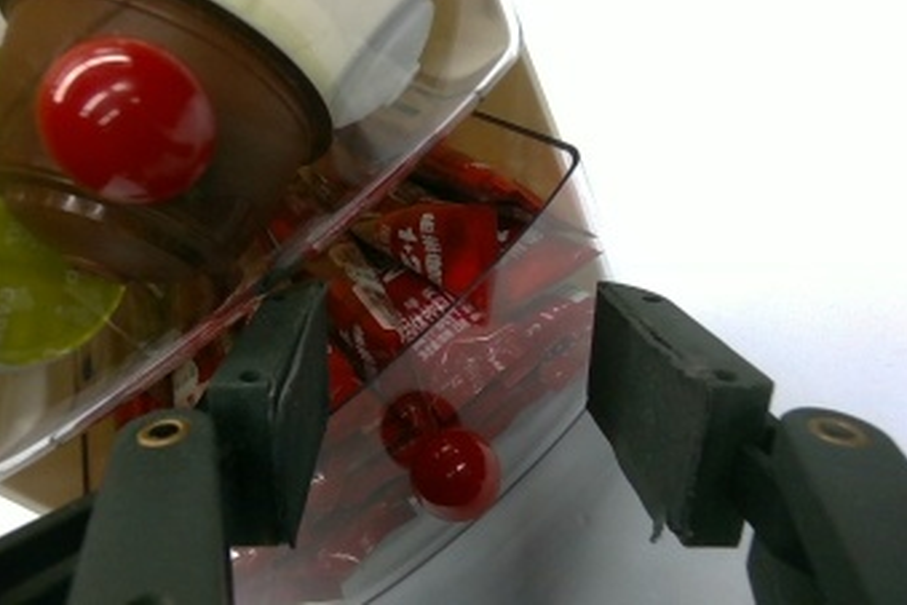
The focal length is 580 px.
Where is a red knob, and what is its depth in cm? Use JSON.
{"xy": [124, 111], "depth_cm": 5.8}
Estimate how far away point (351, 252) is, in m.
0.135
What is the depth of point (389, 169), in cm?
9.4
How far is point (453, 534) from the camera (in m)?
0.159
